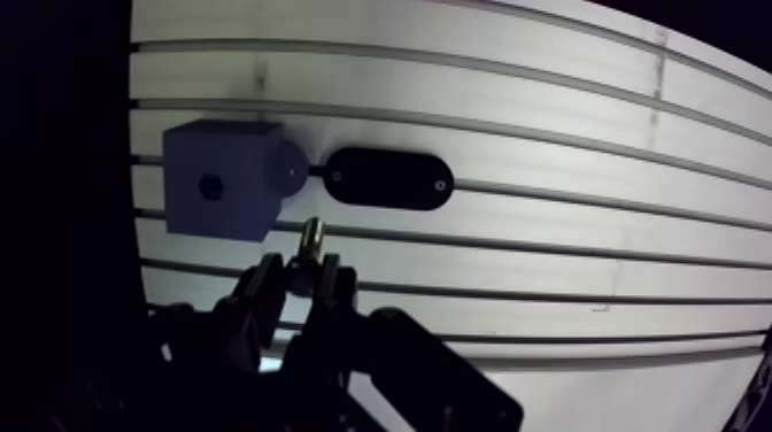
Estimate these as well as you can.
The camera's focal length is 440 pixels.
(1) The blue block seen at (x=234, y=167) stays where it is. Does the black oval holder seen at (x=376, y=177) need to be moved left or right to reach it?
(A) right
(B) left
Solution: (B) left
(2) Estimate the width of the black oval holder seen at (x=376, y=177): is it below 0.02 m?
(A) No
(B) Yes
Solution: (A) No
